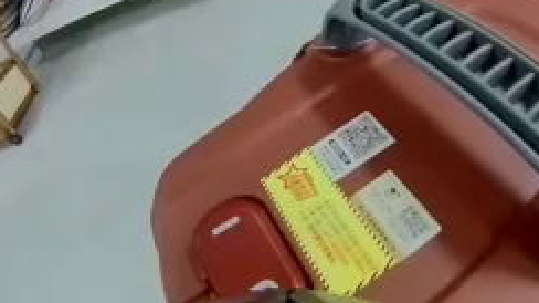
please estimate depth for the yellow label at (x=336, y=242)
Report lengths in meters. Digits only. 0.12
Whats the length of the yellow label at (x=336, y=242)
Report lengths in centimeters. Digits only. 6
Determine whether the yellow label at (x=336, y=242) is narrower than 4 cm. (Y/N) Y
